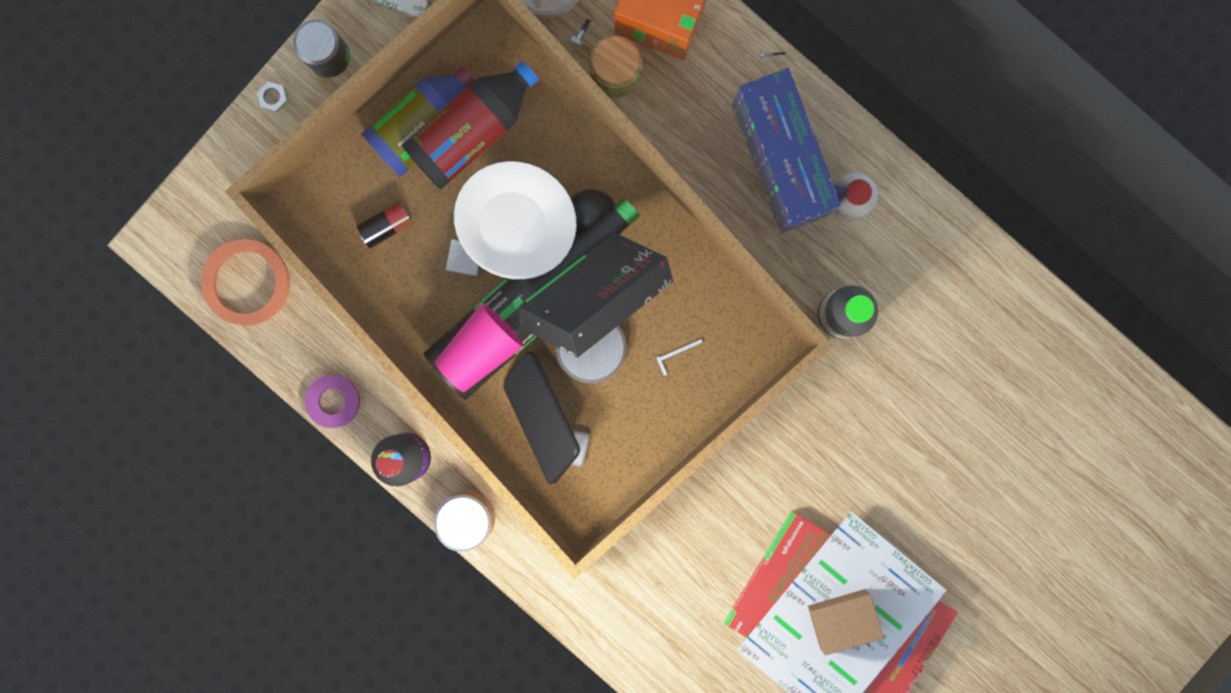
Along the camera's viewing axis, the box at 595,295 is 2.84 m out.
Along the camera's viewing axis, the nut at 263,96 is 3.00 m out.
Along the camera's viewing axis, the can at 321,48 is 2.89 m out.
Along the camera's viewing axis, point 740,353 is 3.01 m out.
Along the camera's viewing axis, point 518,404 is 2.98 m out.
